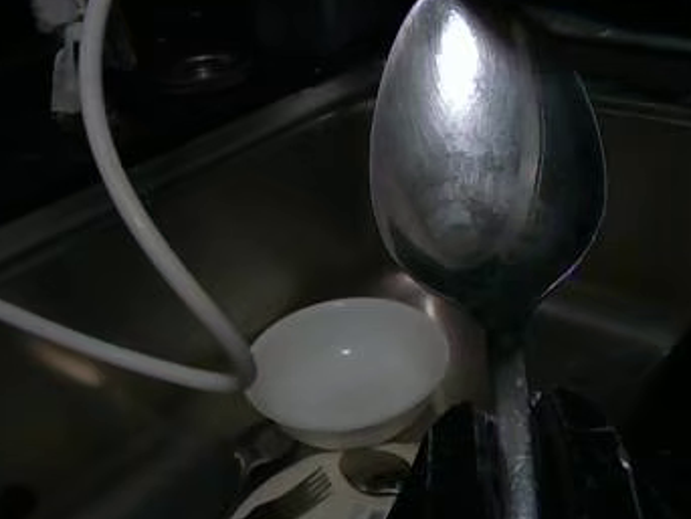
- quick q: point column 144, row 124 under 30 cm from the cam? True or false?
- False.
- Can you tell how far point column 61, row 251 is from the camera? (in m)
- 0.503 m.
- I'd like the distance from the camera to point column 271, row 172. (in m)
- 0.598 m.
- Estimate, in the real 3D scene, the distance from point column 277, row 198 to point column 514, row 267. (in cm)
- 49.2 cm.
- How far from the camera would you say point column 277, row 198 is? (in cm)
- 60.8 cm.
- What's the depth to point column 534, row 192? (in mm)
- 125 mm.
